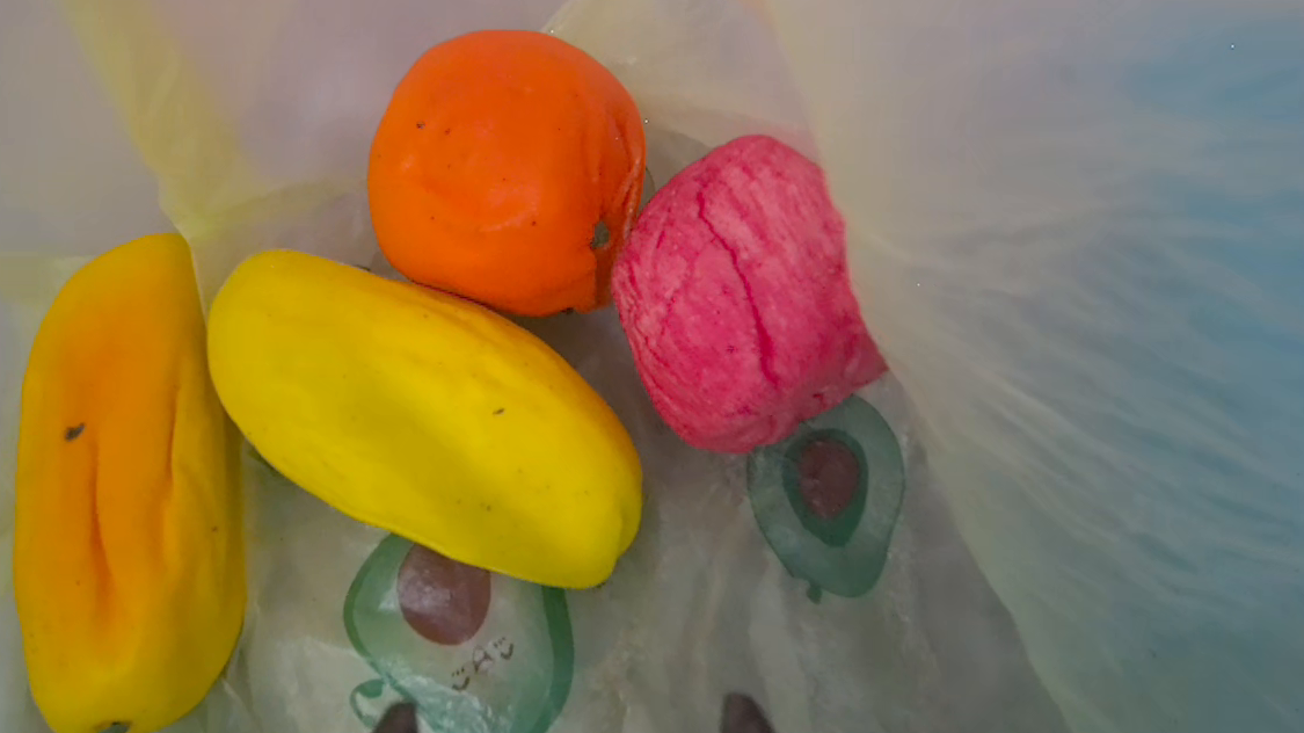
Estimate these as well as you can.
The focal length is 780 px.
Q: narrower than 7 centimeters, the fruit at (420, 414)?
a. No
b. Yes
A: b
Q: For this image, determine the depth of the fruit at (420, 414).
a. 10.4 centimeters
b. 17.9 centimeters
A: b
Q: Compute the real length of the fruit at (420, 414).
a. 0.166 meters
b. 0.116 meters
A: b
